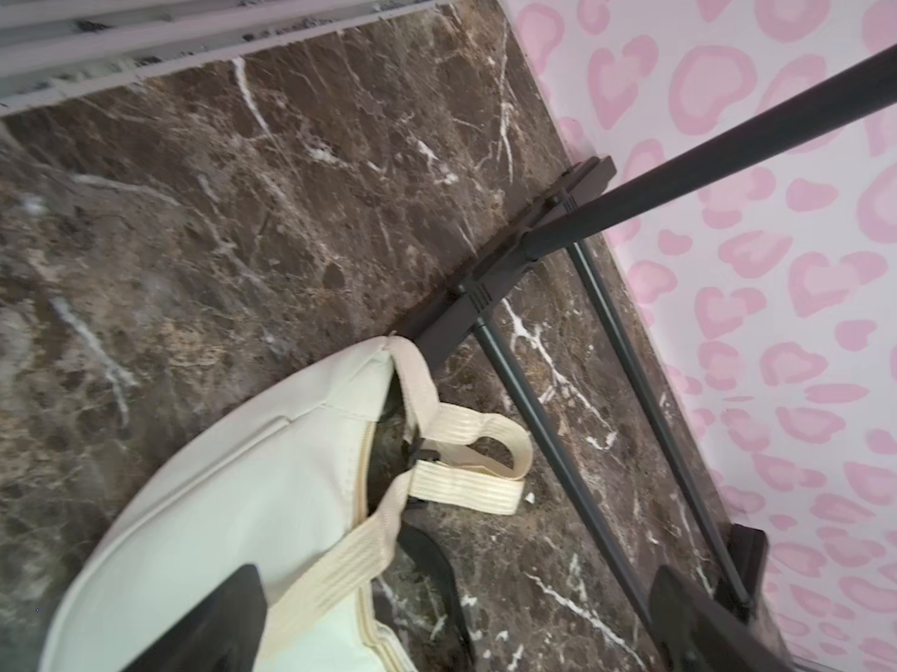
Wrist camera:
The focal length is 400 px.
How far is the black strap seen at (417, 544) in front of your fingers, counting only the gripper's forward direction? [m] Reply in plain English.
Counting only the direction the gripper points, the black strap seen at (417, 544) is ahead of the jaw tips by 0.131 m.
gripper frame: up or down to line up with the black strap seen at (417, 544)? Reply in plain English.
In the gripper's own frame, the vertical direction toward the black strap seen at (417, 544) is down.
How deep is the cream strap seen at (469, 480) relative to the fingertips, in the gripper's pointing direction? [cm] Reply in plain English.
Looking down the gripper's axis, the fingertips are behind the cream strap seen at (469, 480) by 14.5 cm.
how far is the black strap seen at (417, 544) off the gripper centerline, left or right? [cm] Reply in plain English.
Laterally, the black strap seen at (417, 544) lies away from the gripper tips by 2.6 cm to the left.
